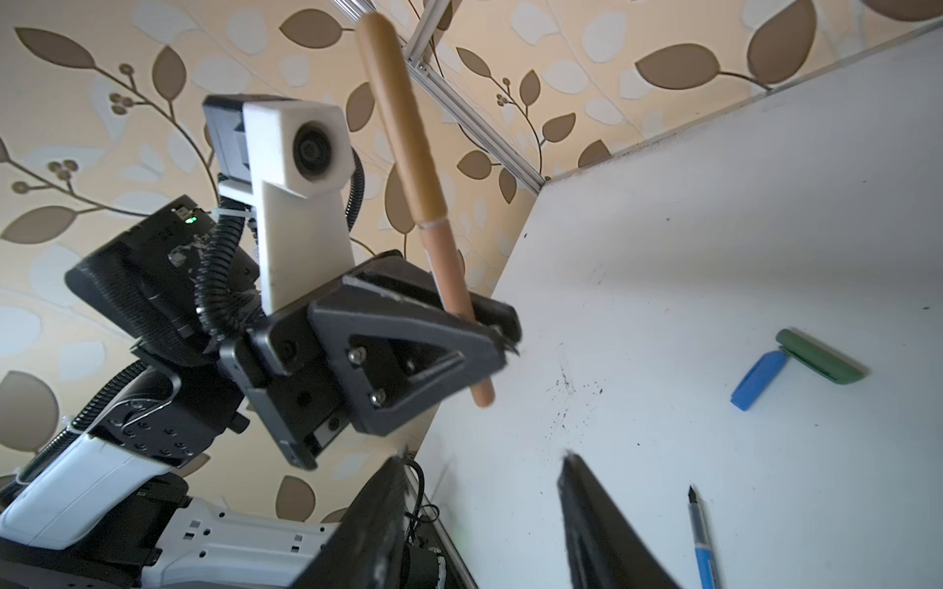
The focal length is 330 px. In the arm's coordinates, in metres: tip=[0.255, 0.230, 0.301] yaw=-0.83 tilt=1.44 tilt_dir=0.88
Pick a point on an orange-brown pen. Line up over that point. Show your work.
Orange-brown pen: at (381, 54)
Spot straight below the gripper: below the image
Gap right in the image ≈ 0.046 m
Gap up in the image ≈ 0.074 m
Image right, in the arm's axes = (cos(yaw), sin(yaw)) = (cos(-0.83), sin(-0.83)) = (0.675, -0.738)
Image up, in the arm's axes = (-sin(yaw), cos(yaw)) = (0.738, 0.675)
Move = gap right × image right + gap up × image up = 0.046 × (0.675, -0.738) + 0.074 × (0.738, 0.675) = (0.086, 0.016) m
Goal = tip + move = (0.255, 0.230) + (0.086, 0.016) = (0.341, 0.246) m
Distance to move = √(0.086² + 0.016²) = 0.087 m
Lined up already (within 0.02 m)? 0.087 ≥ 0.02, so no
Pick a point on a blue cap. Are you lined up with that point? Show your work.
Blue cap: at (771, 362)
Spot straight below the gripper: below the image
Gap right in the image ≈ 0.080 m
Gap up in the image ≈ 0.145 m
Image right, in the arm's axes = (cos(yaw), sin(yaw)) = (cos(-0.83), sin(-0.83)) = (0.675, -0.738)
Image up, in the arm's axes = (-sin(yaw), cos(yaw)) = (0.738, 0.675)
Move = gap right × image right + gap up × image up = 0.080 × (0.675, -0.738) + 0.145 × (0.738, 0.675) = (0.161, 0.039) m
Goal = tip + move = (0.255, 0.230) + (0.161, 0.039) = (0.416, 0.269) m
Distance to move = √(0.161² + 0.039²) = 0.166 m
Lined up (within 0.02 m)? 0.166 ≥ 0.02, so no
